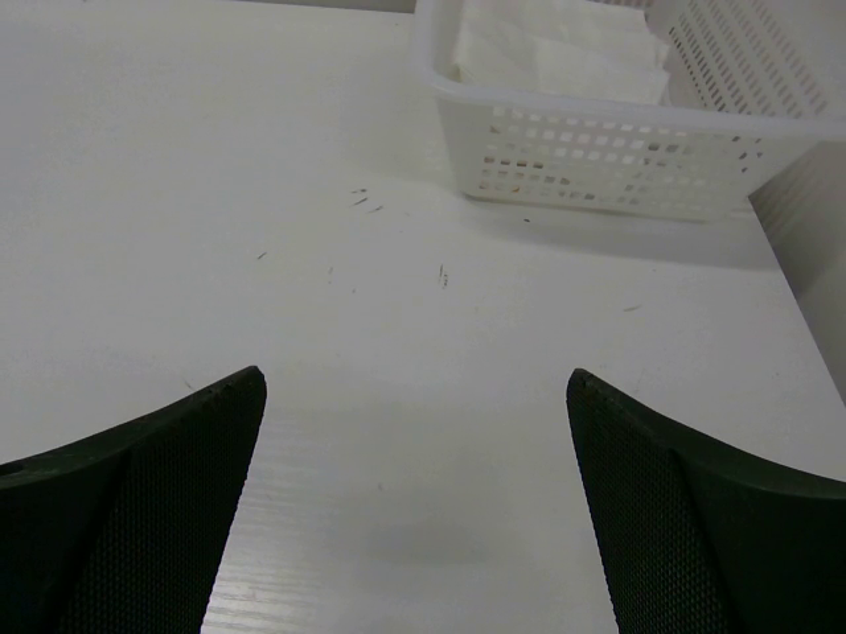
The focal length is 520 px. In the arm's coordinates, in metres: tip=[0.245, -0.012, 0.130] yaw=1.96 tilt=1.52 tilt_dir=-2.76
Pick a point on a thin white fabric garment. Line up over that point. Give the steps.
Thin white fabric garment: pixel (583, 49)
Spot straight below the gripper: (414, 504)
Offset right in the image ≈ 0.143 m
Offset up in the image ≈ 0.404 m
Image right, in the arm's axes = (cos(yaw), sin(yaw)) = (cos(1.96), sin(1.96)) = (-0.379, 0.925)
Image up, in the arm's axes = (-sin(yaw), cos(yaw)) = (-0.925, -0.379)
Move = offset right · image right + offset up · image up = 0.143 · (-0.379, 0.925) + 0.404 · (-0.925, -0.379) = (-0.428, -0.021) m
New position = tip + move = (0.245, -0.012) + (-0.428, -0.021) = (-0.183, -0.033) m
Length of the move = √((-0.428)² + (-0.021)²) = 0.429 m
Already lined up (within 0.02 m)? 0.429 ≥ 0.02, so no
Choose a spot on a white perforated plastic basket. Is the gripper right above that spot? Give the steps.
White perforated plastic basket: pixel (756, 95)
Spot straight below the gripper: (414, 504)
Offset right in the image ≈ 0.240 m
Offset up in the image ≈ 0.277 m
Image right, in the arm's axes = (cos(yaw), sin(yaw)) = (cos(1.96), sin(1.96)) = (-0.379, 0.925)
Image up, in the arm's axes = (-sin(yaw), cos(yaw)) = (-0.925, -0.379)
Move = offset right · image right + offset up · image up = 0.240 · (-0.379, 0.925) + 0.277 · (-0.925, -0.379) = (-0.347, 0.117) m
New position = tip + move = (0.245, -0.012) + (-0.347, 0.117) = (-0.102, 0.105) m
Length of the move = √((-0.347)² + 0.117²) = 0.366 m
Lined up (within 0.02 m)? 0.366 ≥ 0.02, so no
